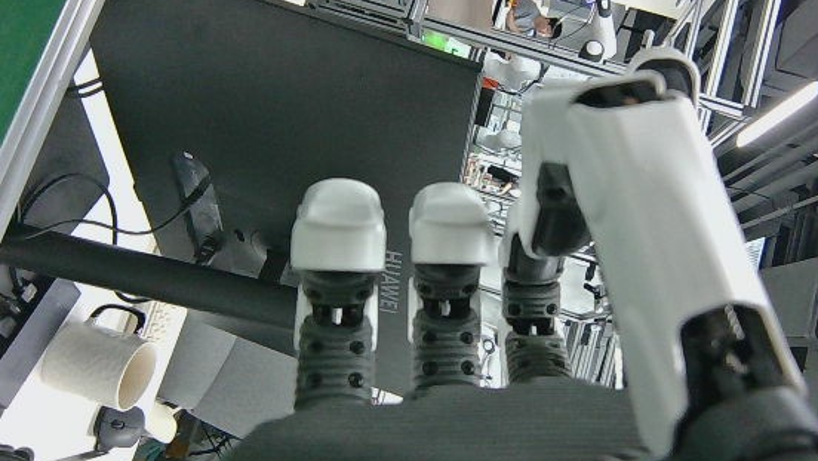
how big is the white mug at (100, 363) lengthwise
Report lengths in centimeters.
about 12.9 cm
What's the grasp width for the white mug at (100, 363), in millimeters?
about 77 mm
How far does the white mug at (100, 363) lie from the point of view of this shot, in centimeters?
about 76.6 cm
